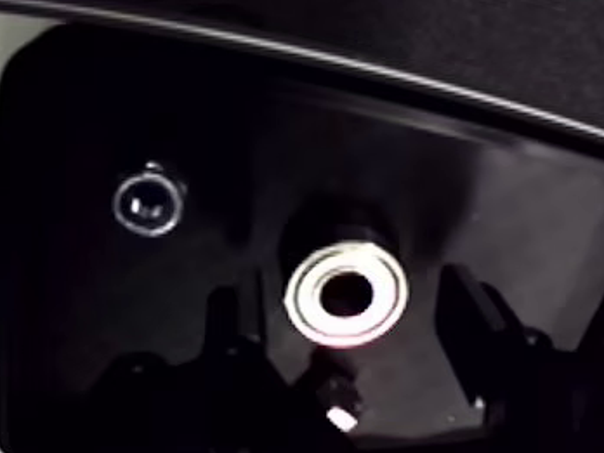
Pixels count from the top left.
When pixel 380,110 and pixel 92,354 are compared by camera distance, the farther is pixel 92,354.
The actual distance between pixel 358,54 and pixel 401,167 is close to 38 millimetres.
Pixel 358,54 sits 191 millimetres from the camera.
